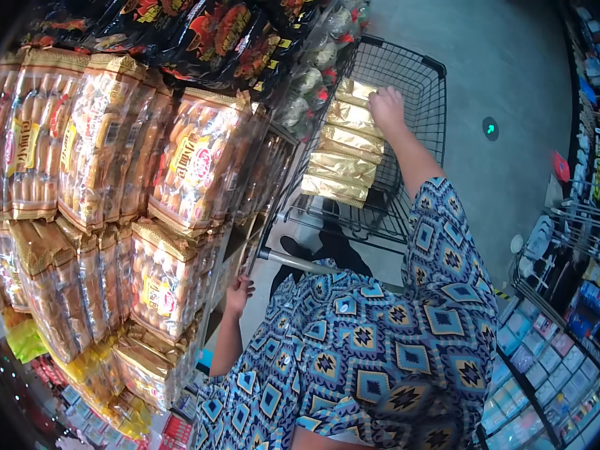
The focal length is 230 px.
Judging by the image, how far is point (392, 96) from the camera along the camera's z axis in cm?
46.0

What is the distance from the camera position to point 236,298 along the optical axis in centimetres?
60.3

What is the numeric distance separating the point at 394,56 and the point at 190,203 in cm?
79.7

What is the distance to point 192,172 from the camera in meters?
0.473

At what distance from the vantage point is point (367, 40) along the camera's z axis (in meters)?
0.547

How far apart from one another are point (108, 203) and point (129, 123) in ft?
0.556

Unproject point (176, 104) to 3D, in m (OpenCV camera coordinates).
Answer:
(-0.313, -0.299, 0.458)

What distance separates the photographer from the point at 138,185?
0.445 metres

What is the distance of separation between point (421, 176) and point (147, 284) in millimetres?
688

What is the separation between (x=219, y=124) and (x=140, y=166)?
0.679 ft

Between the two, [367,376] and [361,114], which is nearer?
[367,376]

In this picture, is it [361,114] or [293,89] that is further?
[293,89]

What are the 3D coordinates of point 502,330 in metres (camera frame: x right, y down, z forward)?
(1.749, 0.930, 1.253)

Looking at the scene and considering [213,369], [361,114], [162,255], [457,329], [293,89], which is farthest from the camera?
[293,89]

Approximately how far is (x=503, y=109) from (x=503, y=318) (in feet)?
5.918

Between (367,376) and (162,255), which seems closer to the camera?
(367,376)

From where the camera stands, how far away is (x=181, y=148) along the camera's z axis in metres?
0.454

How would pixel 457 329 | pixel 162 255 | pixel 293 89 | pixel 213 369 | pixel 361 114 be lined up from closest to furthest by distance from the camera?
1. pixel 457 329
2. pixel 213 369
3. pixel 162 255
4. pixel 361 114
5. pixel 293 89

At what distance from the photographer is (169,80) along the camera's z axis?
380mm

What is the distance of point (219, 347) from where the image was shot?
49.0 centimetres

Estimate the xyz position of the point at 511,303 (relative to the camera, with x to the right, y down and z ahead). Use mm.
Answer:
(1898, 715, 1321)

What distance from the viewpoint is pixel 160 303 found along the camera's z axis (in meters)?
0.519

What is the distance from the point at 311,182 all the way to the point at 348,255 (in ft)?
1.065
